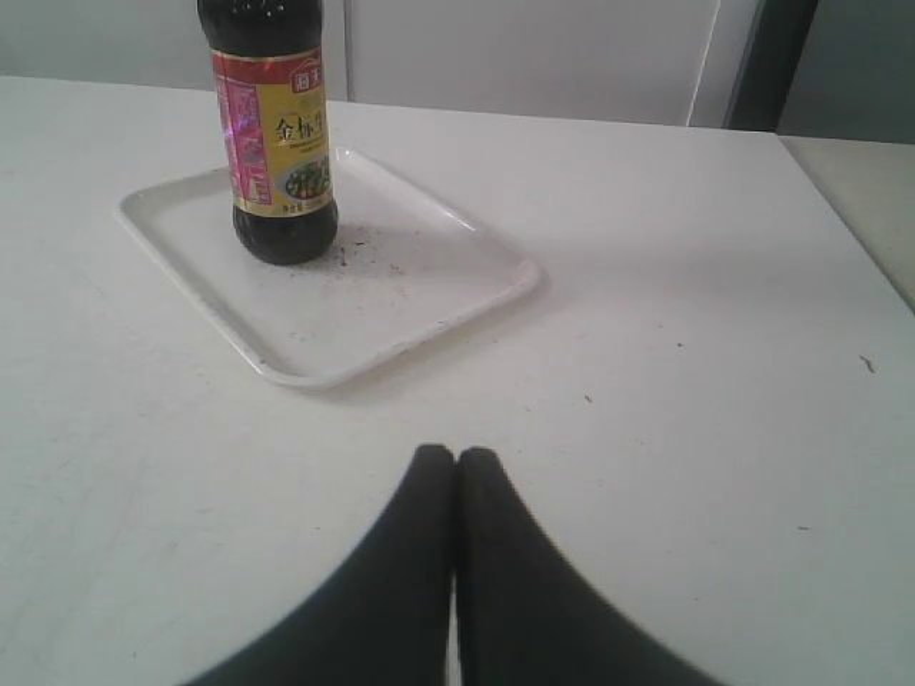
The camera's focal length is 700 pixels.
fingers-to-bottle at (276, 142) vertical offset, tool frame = 2.3 centimetres up
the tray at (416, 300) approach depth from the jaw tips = 30.4 centimetres
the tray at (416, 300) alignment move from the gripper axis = 2.0 centimetres to the left and 7.1 centimetres down
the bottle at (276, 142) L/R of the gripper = Left
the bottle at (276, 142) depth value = 40.0 centimetres
